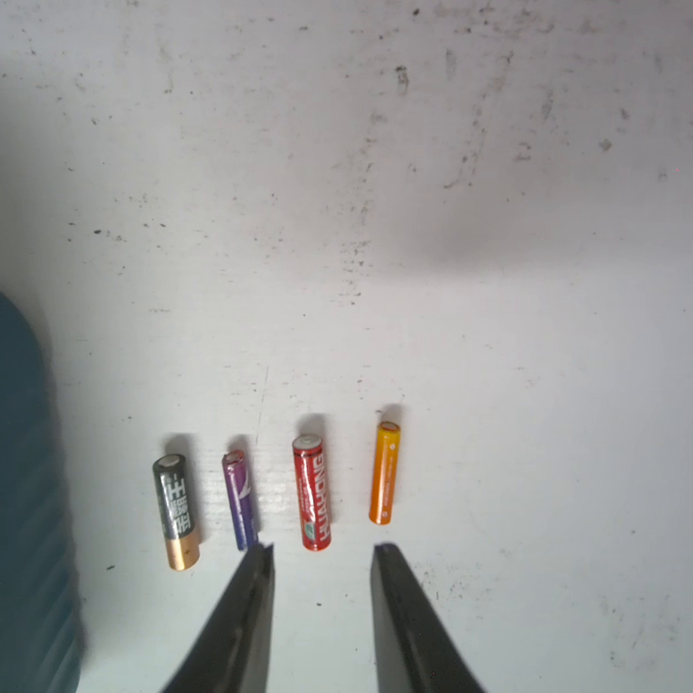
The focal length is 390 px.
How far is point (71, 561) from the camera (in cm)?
19.2
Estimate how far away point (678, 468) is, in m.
0.18
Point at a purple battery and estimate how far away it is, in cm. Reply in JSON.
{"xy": [237, 477], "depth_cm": 17.0}
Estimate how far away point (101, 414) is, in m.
0.17
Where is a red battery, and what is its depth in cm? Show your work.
Location: (310, 470)
Opposite edges: (306, 434), (318, 550)
Span in the image = sqrt((318 - 306)^2 + (550 - 434)^2) = 117 px
Real span ≈ 5.0 cm
Depth = focal length * real span / span in the image = 390 * 5.0 / 117 = 16.7 cm
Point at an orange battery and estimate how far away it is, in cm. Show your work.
Location: (387, 446)
Opposite edges: (379, 523), (390, 422)
Span in the image = sqrt((390 - 379)^2 + (523 - 422)^2) = 102 px
Real span ≈ 4.5 cm
Depth = focal length * real span / span in the image = 390 * 4.5 / 102 = 17.2 cm
